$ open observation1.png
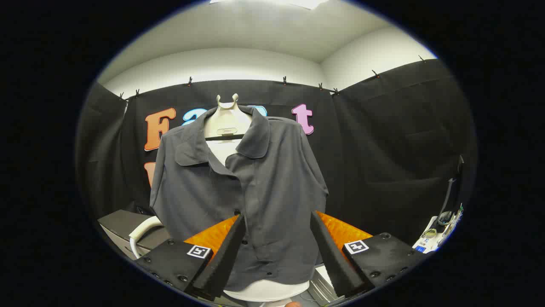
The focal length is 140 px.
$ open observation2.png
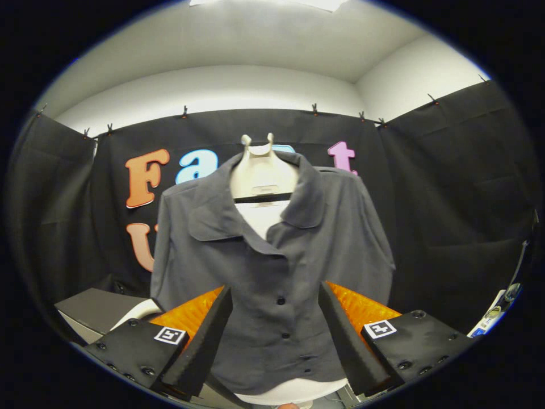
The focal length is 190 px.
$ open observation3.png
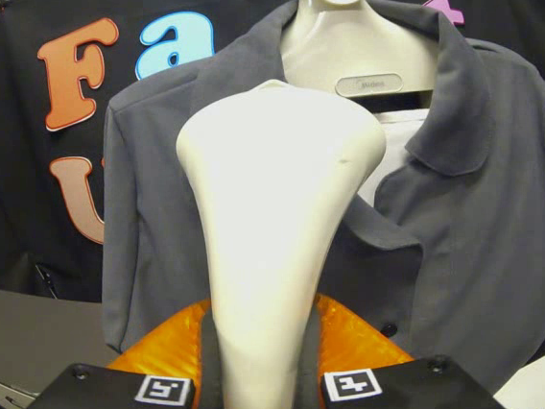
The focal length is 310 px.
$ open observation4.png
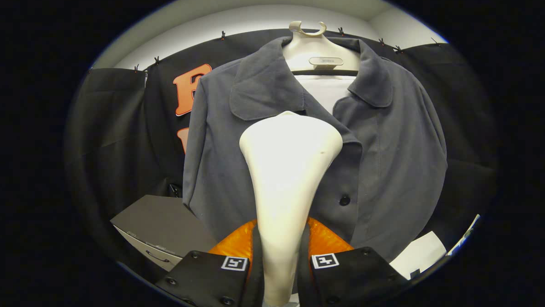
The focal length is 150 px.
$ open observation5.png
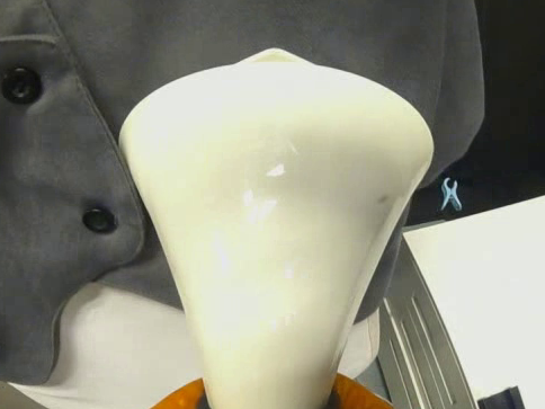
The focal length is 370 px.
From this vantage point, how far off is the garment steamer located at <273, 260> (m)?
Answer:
0.112
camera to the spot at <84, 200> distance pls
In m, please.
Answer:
0.165
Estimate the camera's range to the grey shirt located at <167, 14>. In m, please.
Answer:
0.132
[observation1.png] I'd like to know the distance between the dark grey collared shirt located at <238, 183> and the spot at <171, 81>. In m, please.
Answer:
1.460
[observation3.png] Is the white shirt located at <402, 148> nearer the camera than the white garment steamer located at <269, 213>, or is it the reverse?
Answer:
white garment steamer
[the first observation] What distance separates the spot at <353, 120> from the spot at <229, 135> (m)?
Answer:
1.165
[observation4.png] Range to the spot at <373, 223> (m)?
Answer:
0.178
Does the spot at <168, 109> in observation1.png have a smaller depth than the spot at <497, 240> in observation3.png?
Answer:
no
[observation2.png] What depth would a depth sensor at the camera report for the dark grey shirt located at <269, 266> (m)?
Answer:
0.267
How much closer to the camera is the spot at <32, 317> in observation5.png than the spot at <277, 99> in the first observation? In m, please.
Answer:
0.867
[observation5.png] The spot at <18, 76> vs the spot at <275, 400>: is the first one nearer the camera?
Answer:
no
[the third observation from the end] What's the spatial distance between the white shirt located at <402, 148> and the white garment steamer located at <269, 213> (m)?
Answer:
0.128
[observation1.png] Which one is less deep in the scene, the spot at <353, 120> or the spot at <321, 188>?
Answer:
spot at <321, 188>
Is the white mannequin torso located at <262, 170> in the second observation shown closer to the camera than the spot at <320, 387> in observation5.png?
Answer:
no
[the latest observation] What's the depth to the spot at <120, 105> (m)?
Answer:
0.146
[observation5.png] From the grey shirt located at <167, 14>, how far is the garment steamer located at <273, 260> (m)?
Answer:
0.122
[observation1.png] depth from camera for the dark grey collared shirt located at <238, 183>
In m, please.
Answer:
0.288
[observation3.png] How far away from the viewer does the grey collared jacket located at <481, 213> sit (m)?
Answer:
0.205
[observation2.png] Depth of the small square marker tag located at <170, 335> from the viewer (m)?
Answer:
0.055
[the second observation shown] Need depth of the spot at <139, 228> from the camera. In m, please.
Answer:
0.823
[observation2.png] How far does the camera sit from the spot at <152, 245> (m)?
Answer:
0.827
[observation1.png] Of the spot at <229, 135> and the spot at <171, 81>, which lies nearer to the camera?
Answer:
spot at <229, 135>
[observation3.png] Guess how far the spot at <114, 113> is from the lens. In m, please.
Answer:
0.192
